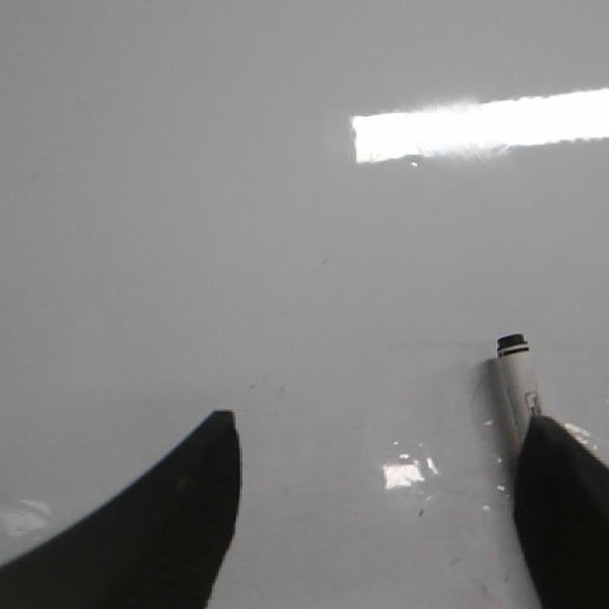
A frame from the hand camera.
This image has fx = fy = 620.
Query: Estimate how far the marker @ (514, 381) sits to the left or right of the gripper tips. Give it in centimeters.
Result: right: 6.8 centimeters
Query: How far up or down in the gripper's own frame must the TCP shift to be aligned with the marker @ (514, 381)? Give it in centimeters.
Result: down: 8.3 centimeters
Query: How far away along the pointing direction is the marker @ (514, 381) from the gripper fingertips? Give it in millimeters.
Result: 172 millimeters
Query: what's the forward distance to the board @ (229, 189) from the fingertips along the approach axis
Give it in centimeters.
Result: 23.2 centimeters
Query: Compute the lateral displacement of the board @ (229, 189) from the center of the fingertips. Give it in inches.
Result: left: 3.0 inches
